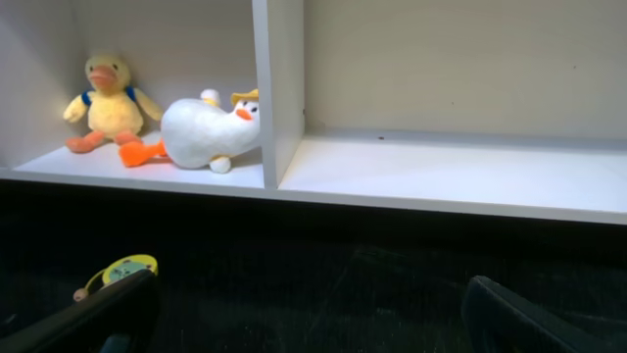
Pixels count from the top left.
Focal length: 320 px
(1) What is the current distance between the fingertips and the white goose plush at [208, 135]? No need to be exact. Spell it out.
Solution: Twenty-seven centimetres.
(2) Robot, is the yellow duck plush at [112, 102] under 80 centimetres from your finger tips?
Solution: Yep.
